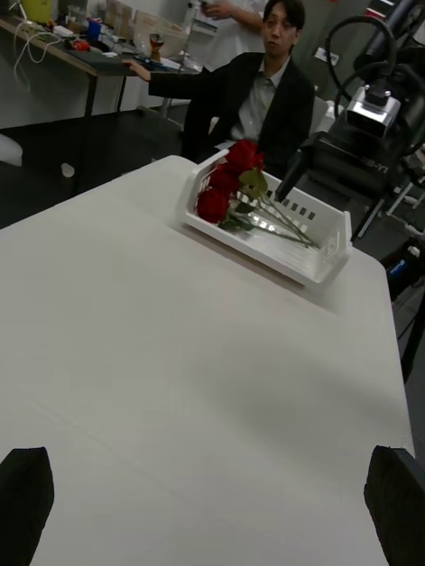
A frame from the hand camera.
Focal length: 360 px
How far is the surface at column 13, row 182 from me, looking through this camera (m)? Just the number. 1.899
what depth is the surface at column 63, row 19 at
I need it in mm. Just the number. 2032
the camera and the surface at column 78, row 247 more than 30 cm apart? Yes
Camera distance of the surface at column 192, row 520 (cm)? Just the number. 34.6
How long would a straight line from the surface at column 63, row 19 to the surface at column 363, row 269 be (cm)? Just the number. 224.1
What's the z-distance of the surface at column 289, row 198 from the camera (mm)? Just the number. 923
